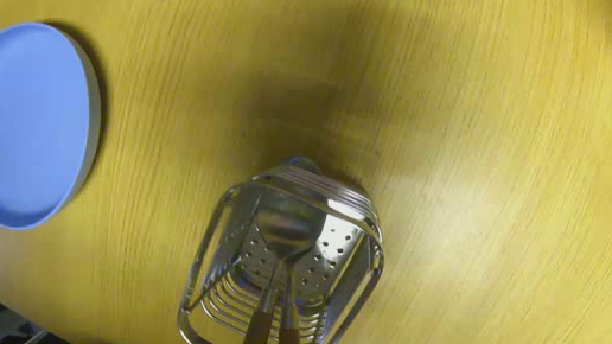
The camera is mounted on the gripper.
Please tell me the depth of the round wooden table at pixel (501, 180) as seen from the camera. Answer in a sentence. From the viewpoint of this photo, the round wooden table at pixel (501, 180) is 8.9 in away.
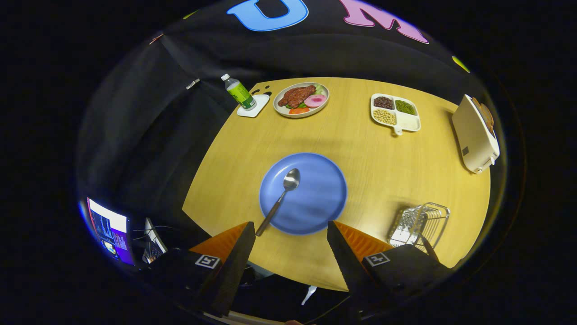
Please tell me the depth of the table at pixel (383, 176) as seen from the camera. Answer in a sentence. From the viewpoint of this photo, the table at pixel (383, 176) is 11.5 in away.
